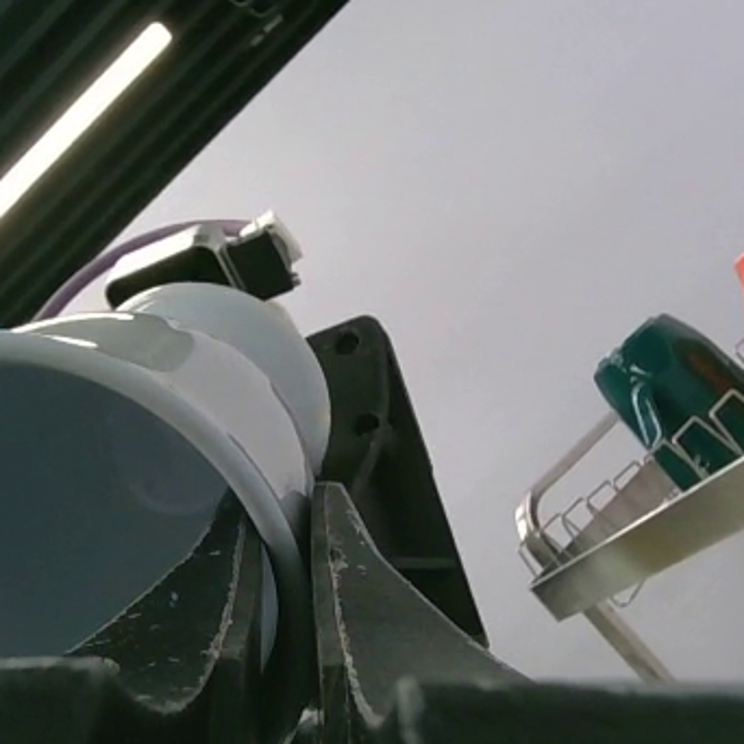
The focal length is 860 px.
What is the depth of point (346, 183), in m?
0.93
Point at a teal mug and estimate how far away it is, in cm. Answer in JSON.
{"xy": [675, 388], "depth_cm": 52.9}
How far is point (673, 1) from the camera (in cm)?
84.3
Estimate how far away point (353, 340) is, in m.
0.26
